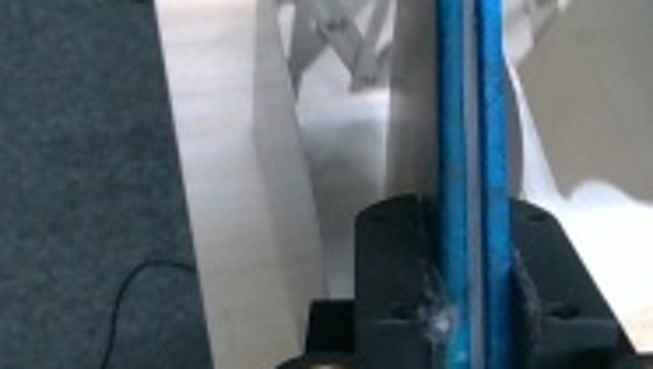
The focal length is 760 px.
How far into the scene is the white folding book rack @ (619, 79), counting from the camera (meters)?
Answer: 0.305 meters
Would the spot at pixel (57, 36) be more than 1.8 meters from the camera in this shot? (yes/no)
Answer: no
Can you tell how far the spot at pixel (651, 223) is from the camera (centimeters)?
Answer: 40.8 centimeters
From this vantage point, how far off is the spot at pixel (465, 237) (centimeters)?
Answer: 8.6 centimeters
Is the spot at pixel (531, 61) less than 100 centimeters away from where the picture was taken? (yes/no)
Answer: yes
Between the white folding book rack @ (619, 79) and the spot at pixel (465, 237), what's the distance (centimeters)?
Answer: 24.7 centimeters
